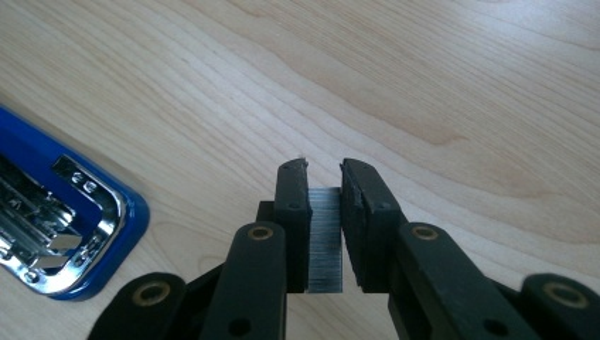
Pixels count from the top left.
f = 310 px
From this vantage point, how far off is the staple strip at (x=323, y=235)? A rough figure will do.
Approximately 10 centimetres

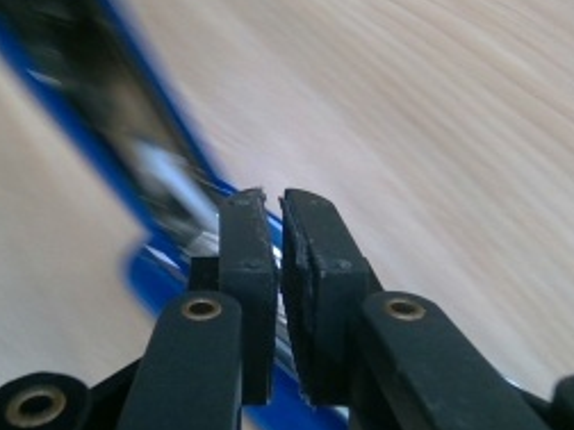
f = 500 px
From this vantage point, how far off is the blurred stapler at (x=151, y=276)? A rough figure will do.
Approximately 15 centimetres

